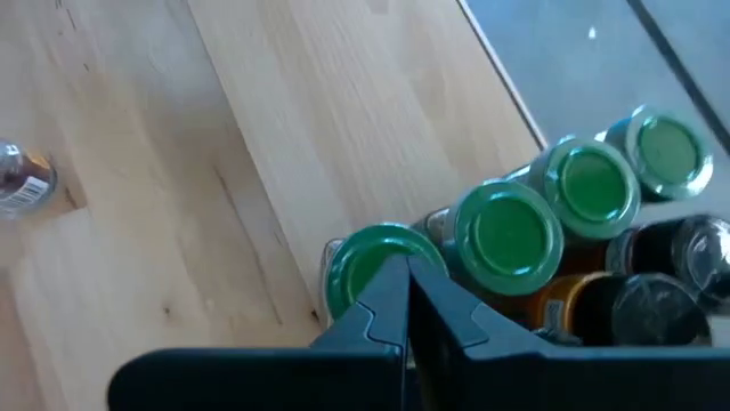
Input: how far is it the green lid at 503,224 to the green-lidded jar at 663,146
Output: 88 millimetres
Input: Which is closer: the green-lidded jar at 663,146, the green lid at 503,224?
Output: The green lid
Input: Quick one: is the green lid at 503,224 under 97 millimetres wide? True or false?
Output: True
